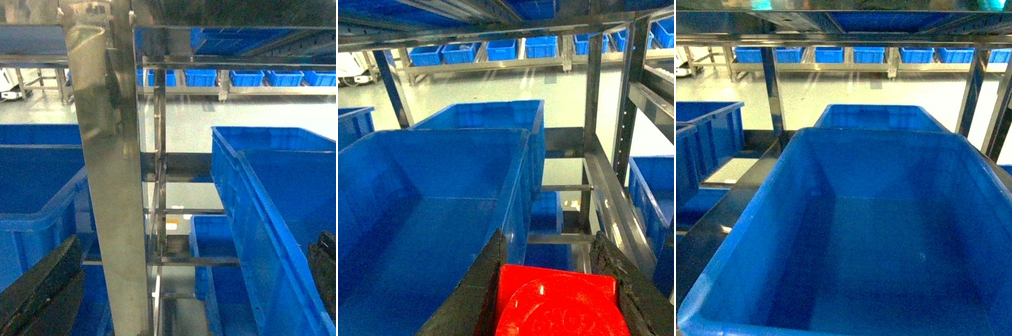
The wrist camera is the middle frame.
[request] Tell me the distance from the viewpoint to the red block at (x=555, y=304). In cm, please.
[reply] 6.4
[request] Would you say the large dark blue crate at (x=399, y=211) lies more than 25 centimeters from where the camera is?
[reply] Yes
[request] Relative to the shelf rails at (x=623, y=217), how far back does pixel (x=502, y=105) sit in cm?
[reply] 43.8
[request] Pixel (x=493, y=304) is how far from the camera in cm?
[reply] 6.7
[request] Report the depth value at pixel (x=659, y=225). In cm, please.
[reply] 78.9
